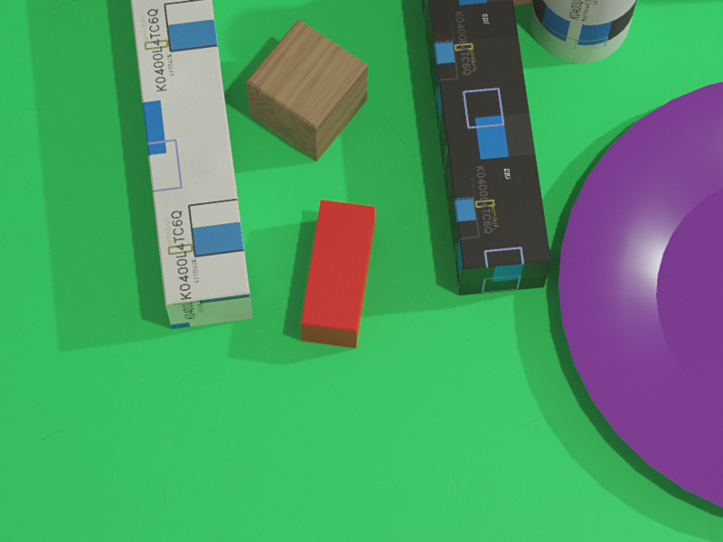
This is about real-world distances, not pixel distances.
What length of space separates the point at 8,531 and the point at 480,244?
264mm

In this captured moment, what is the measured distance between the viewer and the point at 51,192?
1016 mm

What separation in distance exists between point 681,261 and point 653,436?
96 millimetres

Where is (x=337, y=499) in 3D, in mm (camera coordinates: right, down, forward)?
(-12, 110, 963)

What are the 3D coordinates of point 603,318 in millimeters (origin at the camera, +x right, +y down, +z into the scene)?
(118, 23, 981)

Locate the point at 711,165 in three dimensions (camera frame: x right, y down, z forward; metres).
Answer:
(0.177, -0.053, 1.014)

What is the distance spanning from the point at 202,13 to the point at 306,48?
0.057 metres

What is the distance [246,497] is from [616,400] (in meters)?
0.184

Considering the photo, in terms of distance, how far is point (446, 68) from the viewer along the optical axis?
0.997 metres

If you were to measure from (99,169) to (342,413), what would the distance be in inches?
7.04

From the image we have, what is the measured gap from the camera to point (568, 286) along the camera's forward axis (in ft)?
3.222

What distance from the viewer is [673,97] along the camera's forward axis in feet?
3.399

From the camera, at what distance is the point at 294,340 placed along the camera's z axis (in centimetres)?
99.0

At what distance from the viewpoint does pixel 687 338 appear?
3.238 ft

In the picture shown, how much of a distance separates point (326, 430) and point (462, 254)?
0.355ft

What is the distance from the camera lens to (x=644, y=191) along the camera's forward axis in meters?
1.006

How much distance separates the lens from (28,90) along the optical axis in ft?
3.398

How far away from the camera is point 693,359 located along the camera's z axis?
0.983 meters
